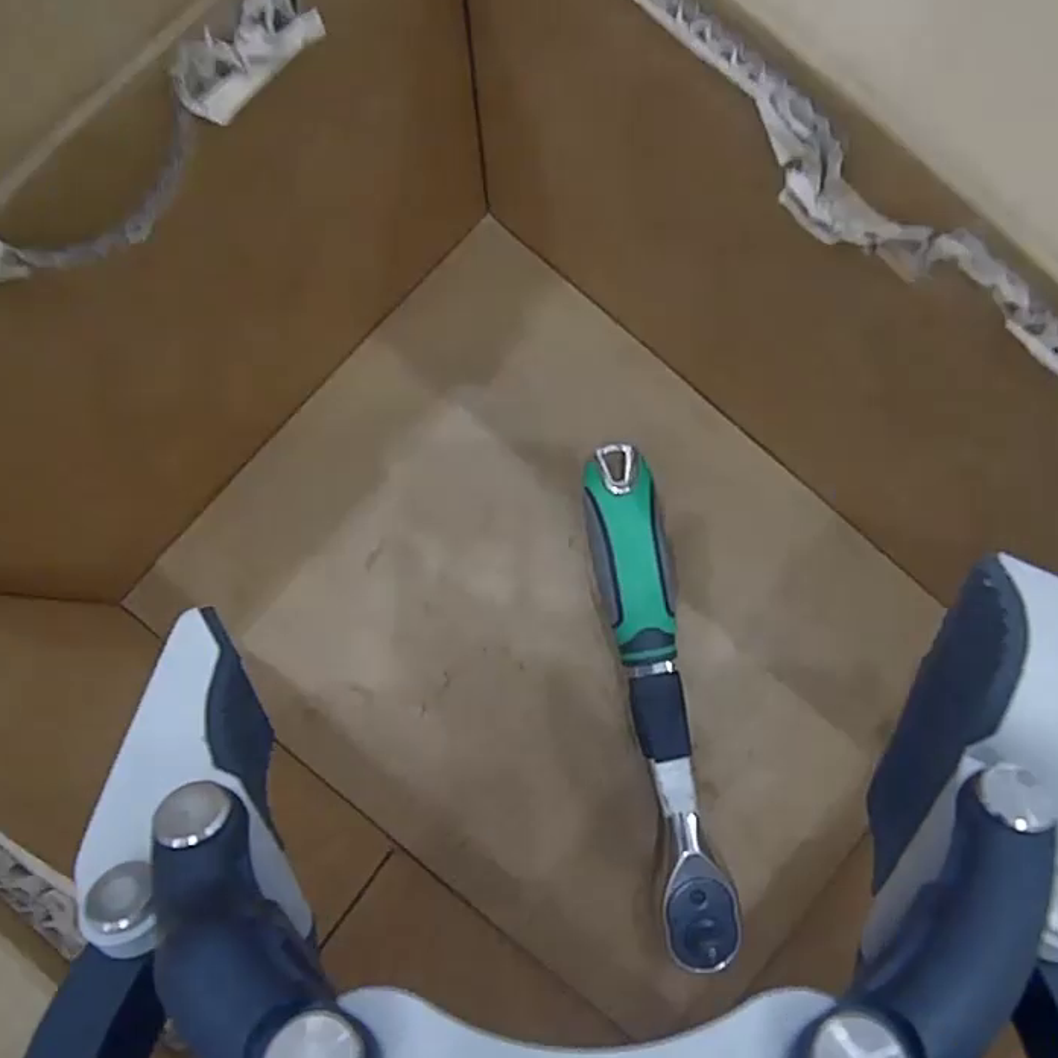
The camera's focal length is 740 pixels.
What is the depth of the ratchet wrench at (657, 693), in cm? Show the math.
Physical size: about 19.6 cm
Edge pixels: (609, 445), (712, 973)
Apparent size = sqrt((712 - 609)^2 + (973 - 445)^2) = 538 px
Distance from the camera = focal length * physical size / apparent size = 740 * 19.6 / 538 = 27.0 cm
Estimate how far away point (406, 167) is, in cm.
24.5
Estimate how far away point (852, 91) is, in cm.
16.7
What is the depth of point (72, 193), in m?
0.15
